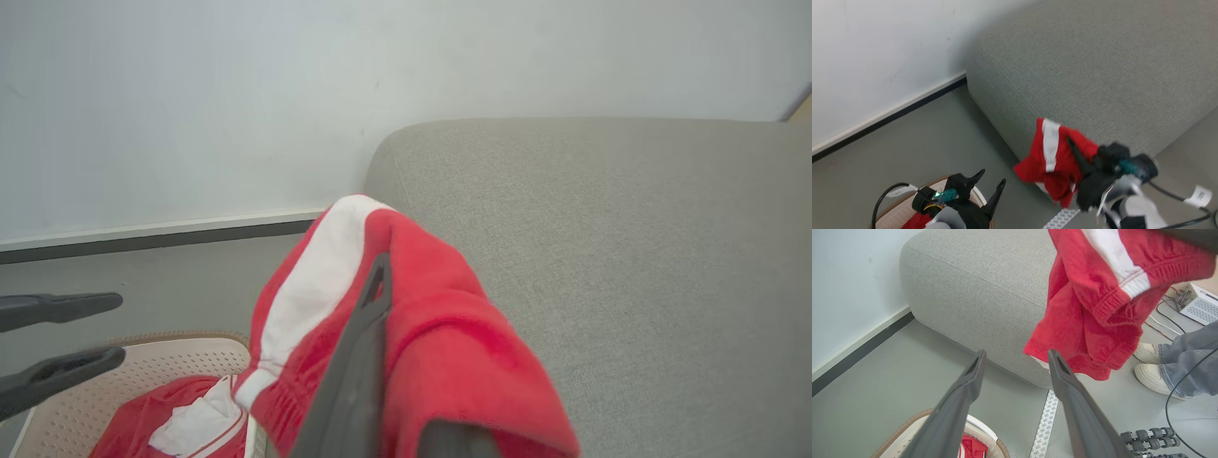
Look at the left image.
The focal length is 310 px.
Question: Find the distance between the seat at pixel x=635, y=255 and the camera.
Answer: 290 millimetres

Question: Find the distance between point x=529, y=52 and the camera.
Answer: 581 millimetres

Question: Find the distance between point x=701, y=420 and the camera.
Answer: 216 millimetres

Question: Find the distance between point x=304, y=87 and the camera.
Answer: 529 millimetres

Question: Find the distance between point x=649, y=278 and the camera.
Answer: 274 millimetres

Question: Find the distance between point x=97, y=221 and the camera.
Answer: 599 millimetres

